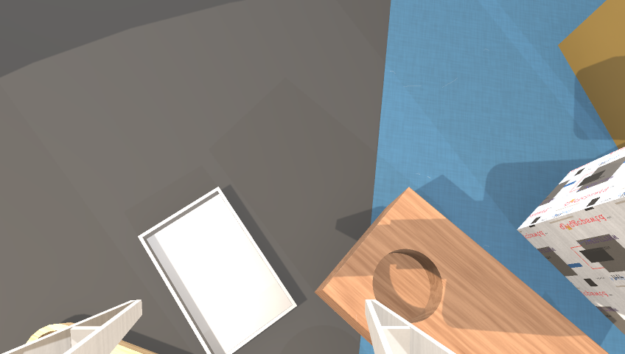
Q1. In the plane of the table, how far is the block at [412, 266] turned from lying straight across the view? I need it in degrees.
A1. 41

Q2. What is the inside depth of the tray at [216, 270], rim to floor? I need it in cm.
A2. 0.8

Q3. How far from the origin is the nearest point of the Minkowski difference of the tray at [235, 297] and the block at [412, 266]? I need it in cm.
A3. 1.4

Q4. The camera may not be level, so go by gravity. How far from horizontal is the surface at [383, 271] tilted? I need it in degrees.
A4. 0

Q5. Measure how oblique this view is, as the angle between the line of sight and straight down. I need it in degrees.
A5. 18

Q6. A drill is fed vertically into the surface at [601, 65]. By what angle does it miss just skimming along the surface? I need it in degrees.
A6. 0

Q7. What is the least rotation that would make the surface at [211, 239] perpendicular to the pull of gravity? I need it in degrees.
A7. 0

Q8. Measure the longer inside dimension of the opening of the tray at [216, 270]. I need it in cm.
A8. 8.6

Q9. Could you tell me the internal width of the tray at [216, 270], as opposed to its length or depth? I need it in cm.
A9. 5.3

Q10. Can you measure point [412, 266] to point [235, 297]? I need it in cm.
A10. 10.8

